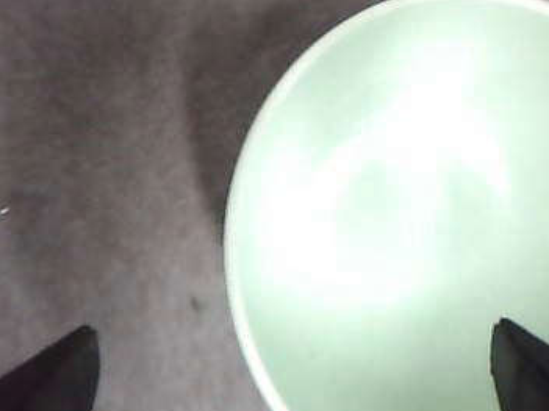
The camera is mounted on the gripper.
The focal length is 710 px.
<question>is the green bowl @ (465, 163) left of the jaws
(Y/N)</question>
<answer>N</answer>
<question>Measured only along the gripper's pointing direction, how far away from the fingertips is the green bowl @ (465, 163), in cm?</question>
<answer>11.8</answer>
